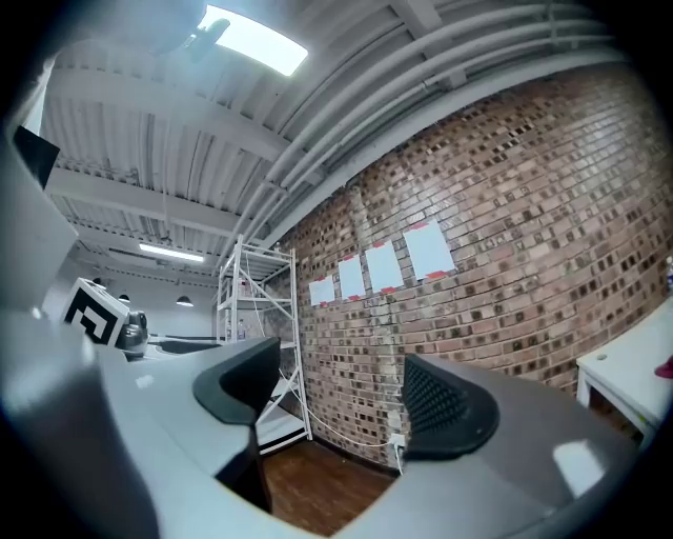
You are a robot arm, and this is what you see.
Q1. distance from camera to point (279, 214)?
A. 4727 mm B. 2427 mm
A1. B

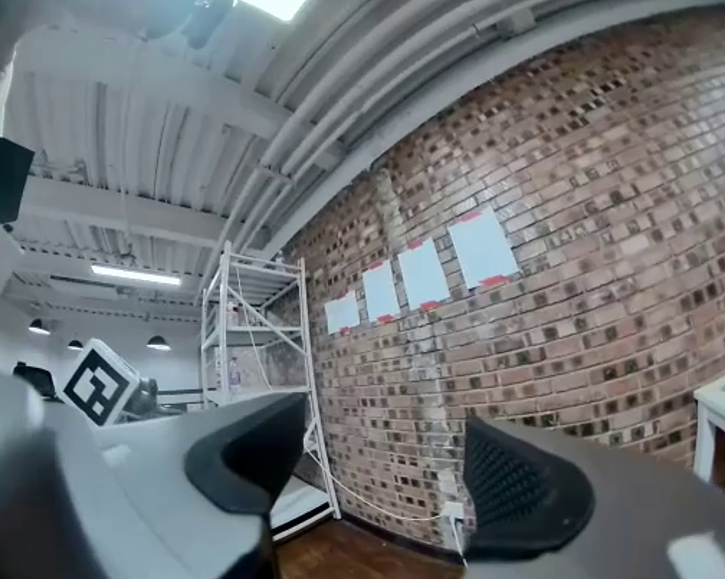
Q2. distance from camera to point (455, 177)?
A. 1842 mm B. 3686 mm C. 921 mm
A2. C

